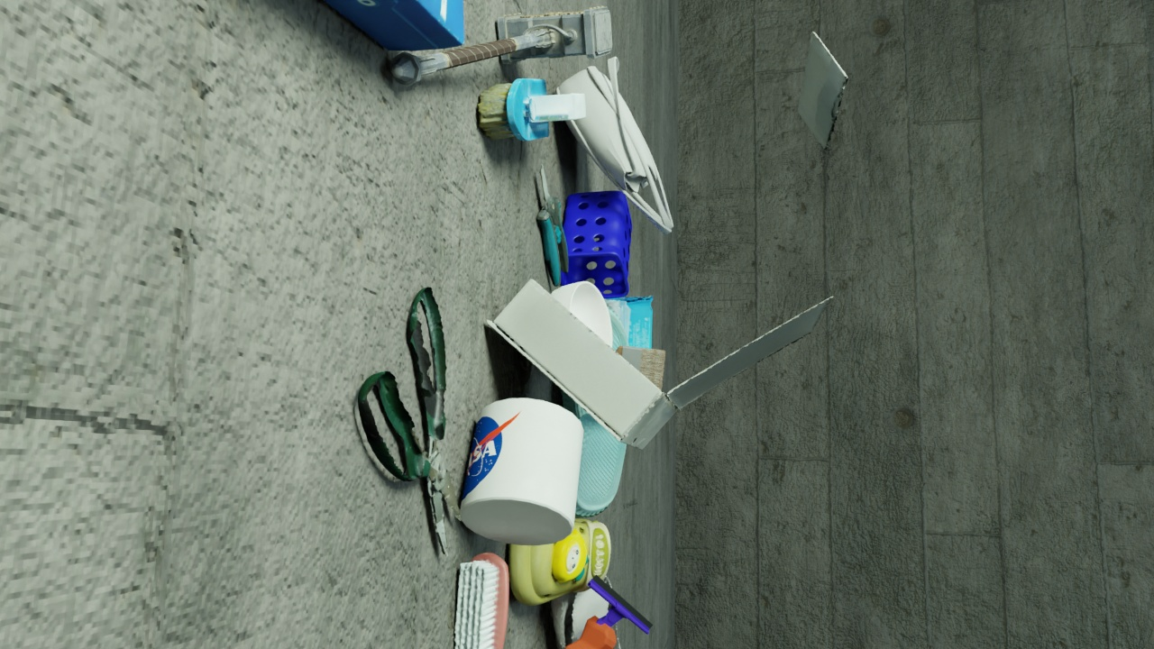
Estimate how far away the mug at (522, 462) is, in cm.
69.4
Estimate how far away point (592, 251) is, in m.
1.01
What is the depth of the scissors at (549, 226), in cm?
95.2
